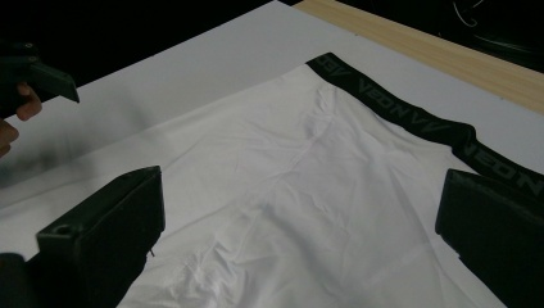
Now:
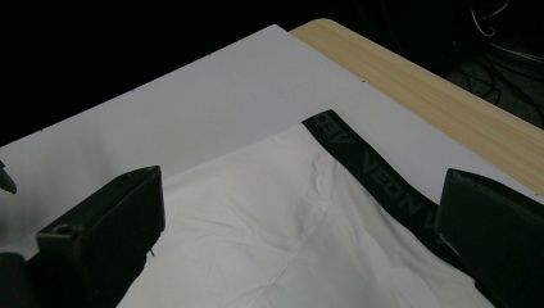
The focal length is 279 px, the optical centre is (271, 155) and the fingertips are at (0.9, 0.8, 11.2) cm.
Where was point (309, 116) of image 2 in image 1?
[311, 58]
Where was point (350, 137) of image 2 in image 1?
[347, 70]
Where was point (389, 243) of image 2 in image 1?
[383, 134]
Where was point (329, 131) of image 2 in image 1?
[328, 68]
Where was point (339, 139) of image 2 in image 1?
[338, 72]
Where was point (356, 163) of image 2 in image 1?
[352, 86]
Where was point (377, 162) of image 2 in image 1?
[371, 85]
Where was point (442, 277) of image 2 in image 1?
[425, 150]
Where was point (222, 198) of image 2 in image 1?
[241, 121]
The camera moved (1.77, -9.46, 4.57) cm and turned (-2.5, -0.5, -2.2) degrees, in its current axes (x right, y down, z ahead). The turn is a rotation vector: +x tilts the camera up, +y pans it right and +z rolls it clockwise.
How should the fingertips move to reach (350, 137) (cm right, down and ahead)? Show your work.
Match in image 1: (347, 70)
Lens distortion: small
With the camera's turn undone = (347, 70) rotated by (2.5, 0.5, 2.2) degrees = (354, 59)
Disparity in y = 59 - 137 = -78 px
Pixels from centre = 59 - 155 = -96 px
Depth = (focal length · move down - pixels from centre · move ahead) / disparity = (279 · (-9.46) - (-96) · 4.57) / (-78) = (-2639.34 - (-438.72)) / (-78) = -2200.62 / (-78) = 28.2 cm
Right of the camera ≈ 8.1 cm
Down from the camera ≈ -1.7 cm
From the fingertips = (right, down, depth) - fingertips = (8.1, -1.7, 28.2) - (0.9, 0.8, 11.2) = (7.2, -2.5, 17.0) cm
Between the fingers? no
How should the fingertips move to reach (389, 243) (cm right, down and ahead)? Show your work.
Match in image 1: (383, 134)
Lens distortion: small
With the camera's turn undone = (383, 134) rotated by (2.5, 0.5, 2.2) degrees = (387, 126)
Disparity in y = 126 - 243 = -117 px
Pixels from centre = 126 - 155 = -29 px
Depth = (focal length · move down - pixels from centre · move ahead) / disparity = (279 · (-9.46) - (-29) · 4.57) / (-117) = (-2639.34 - (-132.53)) / (-117) = -2506.81 / (-117) = 21.4 cm
Right of the camera = (x - centre x) · depth / focal length = (389 - 271) · 21.4 / 279 = 9.1 cm
Down from the camera = (y - centre y) · depth / focal length = (243 - 155) · 21.4 / 279 = 6.7 cm
From the fingertips = (right, down, depth) - fingertips = (9.1, 6.7, 21.4) - (0.9, 0.8, 11.2) = (8.2, 5.9, 10.2) cm
Between the fingers? no
